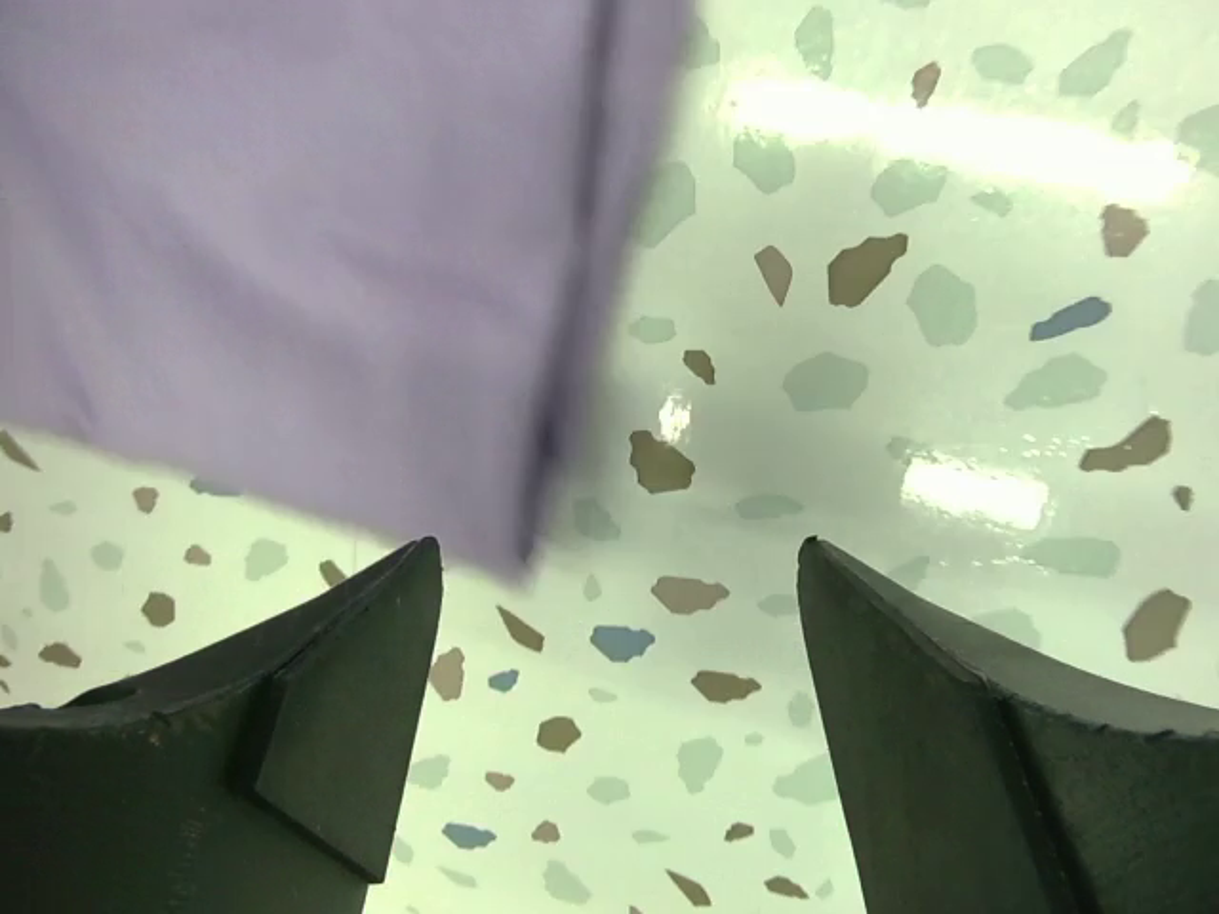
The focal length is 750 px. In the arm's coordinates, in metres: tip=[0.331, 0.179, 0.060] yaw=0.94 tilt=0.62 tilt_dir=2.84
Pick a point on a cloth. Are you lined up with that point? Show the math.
Cloth: pixel (315, 237)
Spot straight below the gripper: (665, 480)
Gap right in the image ≈ -0.094 m
Gap up in the image ≈ 0.063 m
Image right, in the arm's axes = (cos(yaw), sin(yaw)) = (cos(0.94), sin(0.94)) = (0.590, 0.808)
Image up, in the arm's axes = (-sin(yaw), cos(yaw)) = (-0.808, 0.590)
Move = gap right * image right + gap up * image up = -0.094 * (0.590, 0.808) + 0.063 * (-0.808, 0.590) = (-0.106, -0.039) m
New position = tip + move = (0.331, 0.179) + (-0.106, -0.039) = (0.225, 0.140) m
Distance to move = sqrt((-0.106)^2 + (-0.039)^2) = 0.113 m
Lined up (within 0.02 m)? 0.113 >= 0.02, so no
